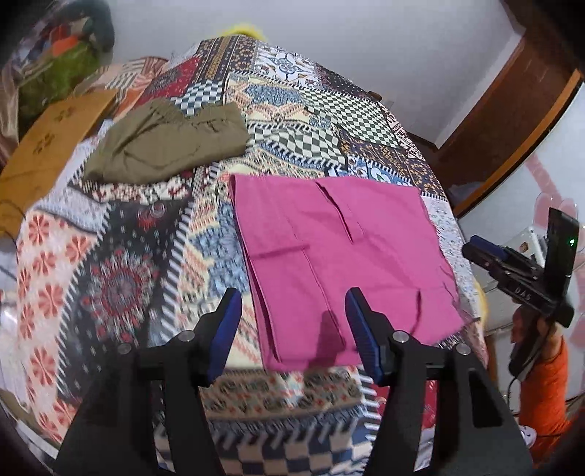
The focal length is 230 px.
1. Ranking pixel <109, 231> and pixel <338, 64> by distance from the camera, which comes out farther?
Pixel <338, 64>
2. I want the one farther from the camera, pixel <276, 317> or pixel <307, 240>.
Pixel <307, 240>
3. Camera-wise, pixel <119, 148> or pixel <317, 365>, which is closer?
Pixel <317, 365>
